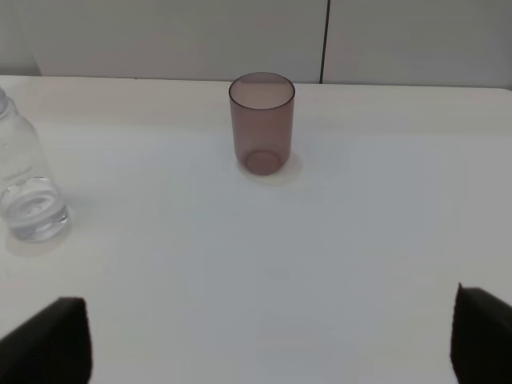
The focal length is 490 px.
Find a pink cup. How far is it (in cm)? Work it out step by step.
Position in the image: (262, 122)
Opposite edges: (261, 72), (261, 175)
Size in the image = 175 - 72 = 103 px
Real size ≈ 11.5 cm
Depth = focal length * real size / size in the image = 490 * 11.5 / 103 = 54.7 cm
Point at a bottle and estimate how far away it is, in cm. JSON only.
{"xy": [24, 184], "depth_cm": 45.1}
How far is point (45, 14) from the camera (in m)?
0.646
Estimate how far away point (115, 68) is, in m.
0.701
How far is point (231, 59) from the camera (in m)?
0.686
